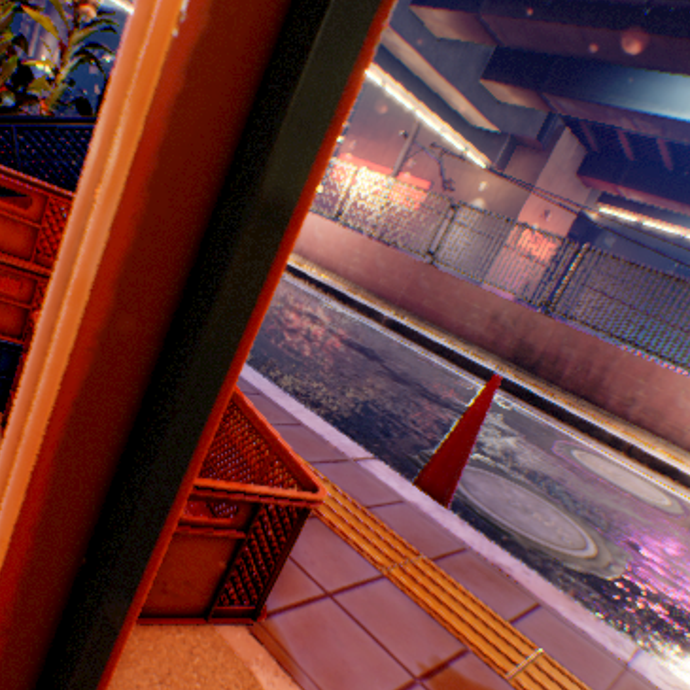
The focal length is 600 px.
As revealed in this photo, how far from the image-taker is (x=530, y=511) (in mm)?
4328

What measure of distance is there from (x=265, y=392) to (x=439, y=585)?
1623 mm

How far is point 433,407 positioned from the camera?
621cm

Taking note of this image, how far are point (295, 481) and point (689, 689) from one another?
1826 millimetres

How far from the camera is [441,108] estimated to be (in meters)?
26.5

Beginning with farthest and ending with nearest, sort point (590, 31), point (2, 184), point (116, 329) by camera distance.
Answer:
point (590, 31) > point (2, 184) > point (116, 329)

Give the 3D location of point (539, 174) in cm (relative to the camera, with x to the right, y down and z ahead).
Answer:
(889, -785, 3136)

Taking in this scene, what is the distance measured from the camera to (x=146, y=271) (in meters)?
0.59

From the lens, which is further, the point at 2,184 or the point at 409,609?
the point at 409,609

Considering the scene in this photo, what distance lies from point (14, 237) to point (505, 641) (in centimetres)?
206

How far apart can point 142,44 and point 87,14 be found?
2.64 meters

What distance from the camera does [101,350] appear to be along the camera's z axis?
0.59m

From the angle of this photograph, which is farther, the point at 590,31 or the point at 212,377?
the point at 590,31

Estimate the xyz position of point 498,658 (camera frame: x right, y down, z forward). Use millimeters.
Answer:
(473, 995, 1915)

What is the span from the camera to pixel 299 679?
1.40 metres

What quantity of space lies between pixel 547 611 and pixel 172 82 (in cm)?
246

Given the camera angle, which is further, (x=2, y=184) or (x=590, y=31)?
(x=590, y=31)

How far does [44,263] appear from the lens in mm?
1836

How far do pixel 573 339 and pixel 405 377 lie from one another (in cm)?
485

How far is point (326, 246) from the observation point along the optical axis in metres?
14.0

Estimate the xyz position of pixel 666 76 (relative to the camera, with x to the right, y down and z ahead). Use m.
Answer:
(9.72, -8.18, 21.53)

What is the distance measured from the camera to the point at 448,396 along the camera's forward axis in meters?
7.17

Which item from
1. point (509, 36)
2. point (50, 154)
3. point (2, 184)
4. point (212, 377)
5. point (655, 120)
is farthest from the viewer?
point (655, 120)
